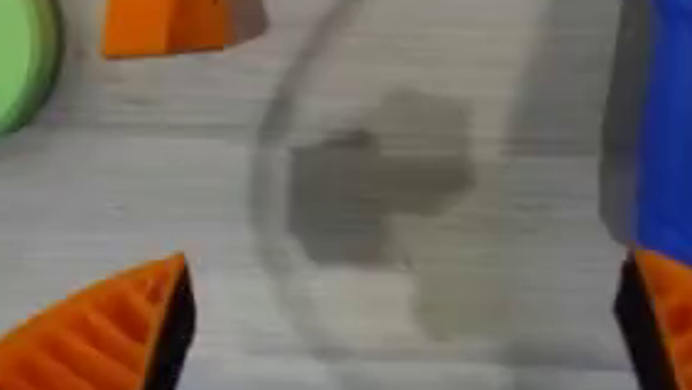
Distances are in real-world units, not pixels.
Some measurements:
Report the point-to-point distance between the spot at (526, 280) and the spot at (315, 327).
Close to 9 cm.
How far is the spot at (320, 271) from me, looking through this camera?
37 cm from the camera.
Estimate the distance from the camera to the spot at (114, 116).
36 cm.
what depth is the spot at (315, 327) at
Somewhere near 37 cm.
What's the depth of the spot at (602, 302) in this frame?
36 cm from the camera.
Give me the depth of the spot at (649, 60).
It's roughly 34 cm from the lens.
